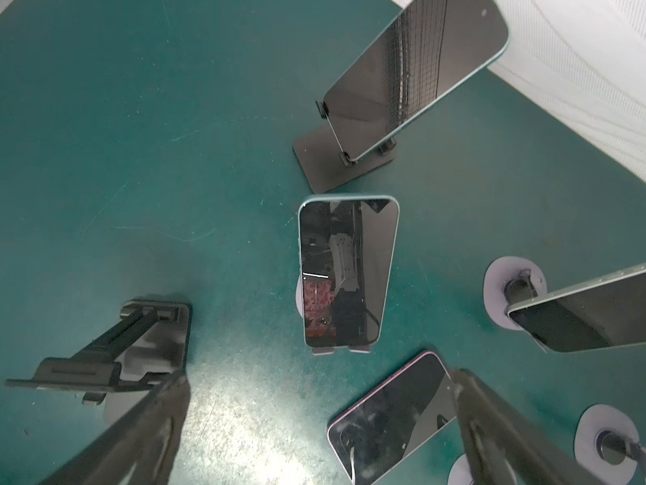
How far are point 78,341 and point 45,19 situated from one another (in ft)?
1.178

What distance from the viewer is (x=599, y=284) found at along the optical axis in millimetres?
220

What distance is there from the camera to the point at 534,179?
36.2cm

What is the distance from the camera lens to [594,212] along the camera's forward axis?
1.200 feet

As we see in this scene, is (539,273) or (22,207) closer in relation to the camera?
(22,207)

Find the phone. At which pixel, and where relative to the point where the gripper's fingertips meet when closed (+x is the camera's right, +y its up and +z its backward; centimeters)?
(345, 273), offset (2.0, 2.5, -12.0)

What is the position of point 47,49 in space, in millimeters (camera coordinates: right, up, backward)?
(-329, 215, -310)

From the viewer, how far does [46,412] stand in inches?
10.82

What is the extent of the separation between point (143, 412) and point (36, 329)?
0.329 metres

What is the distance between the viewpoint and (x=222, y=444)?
11.42 inches

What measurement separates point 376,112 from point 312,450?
32.8 centimetres

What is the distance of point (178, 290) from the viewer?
0.985ft

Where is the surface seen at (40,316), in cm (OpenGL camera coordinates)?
(-29.7, -7.3, -28.3)

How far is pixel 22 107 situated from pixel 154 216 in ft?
0.635

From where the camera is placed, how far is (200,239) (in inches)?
12.12

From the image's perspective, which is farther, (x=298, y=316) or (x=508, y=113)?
(x=508, y=113)

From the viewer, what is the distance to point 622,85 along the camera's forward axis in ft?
1.022
